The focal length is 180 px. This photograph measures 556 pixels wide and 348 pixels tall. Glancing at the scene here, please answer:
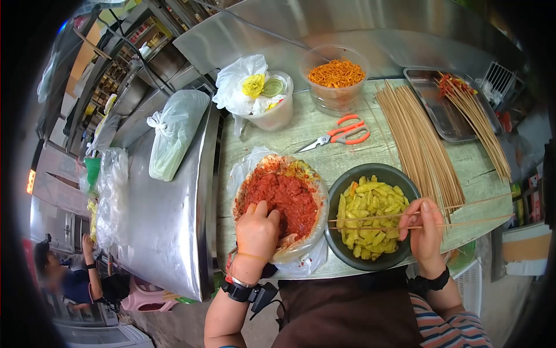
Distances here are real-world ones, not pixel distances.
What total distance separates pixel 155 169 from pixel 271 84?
0.395 metres

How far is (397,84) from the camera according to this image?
437 mm

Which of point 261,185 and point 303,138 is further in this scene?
point 303,138

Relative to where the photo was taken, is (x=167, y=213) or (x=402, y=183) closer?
(x=402, y=183)

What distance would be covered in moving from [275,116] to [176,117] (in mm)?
262

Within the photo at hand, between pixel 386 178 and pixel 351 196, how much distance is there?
0.090 metres

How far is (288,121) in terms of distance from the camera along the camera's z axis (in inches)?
19.37

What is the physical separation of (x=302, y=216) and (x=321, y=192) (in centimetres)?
6.6

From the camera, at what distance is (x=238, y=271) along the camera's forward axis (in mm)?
288

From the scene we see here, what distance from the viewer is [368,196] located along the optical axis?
34.7 centimetres

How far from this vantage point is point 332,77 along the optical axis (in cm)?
36.2

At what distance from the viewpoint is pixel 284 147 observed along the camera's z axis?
0.482 meters

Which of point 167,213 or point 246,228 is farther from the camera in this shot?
point 167,213

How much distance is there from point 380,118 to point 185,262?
630mm

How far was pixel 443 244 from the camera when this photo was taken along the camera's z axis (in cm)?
28.5

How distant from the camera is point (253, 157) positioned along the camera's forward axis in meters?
0.459

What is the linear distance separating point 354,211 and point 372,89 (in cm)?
39.3

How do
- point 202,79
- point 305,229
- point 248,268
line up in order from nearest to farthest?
1. point 248,268
2. point 305,229
3. point 202,79

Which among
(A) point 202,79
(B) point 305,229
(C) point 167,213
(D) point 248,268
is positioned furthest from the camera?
(A) point 202,79

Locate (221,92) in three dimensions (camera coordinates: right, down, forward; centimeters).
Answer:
(-16.1, -22.4, 37.7)

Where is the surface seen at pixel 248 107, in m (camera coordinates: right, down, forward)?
(-0.091, -0.184, 0.393)

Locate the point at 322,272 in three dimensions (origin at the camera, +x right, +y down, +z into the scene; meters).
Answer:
(0.081, 0.199, 0.362)

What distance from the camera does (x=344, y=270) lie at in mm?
349
